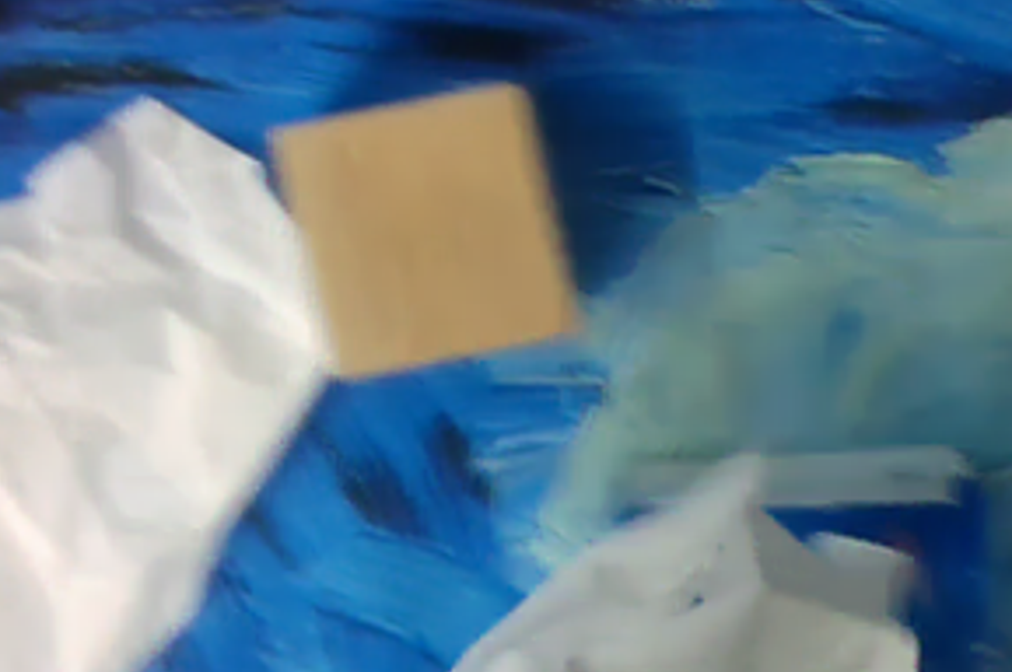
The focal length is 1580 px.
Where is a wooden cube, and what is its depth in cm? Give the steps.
Location: (418, 187)
Endpoints: (398, 106), (454, 359)
Apparent span = sqrt((454 - 398)^2 + (359 - 106)^2) = 259 px
True span: about 6.0 cm
Distance from the camera = focal length * true span / apparent span = 1580 * 6.0 / 259 = 36.6 cm
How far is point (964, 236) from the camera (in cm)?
42.7
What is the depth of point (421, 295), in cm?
36.9
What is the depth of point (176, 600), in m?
0.43
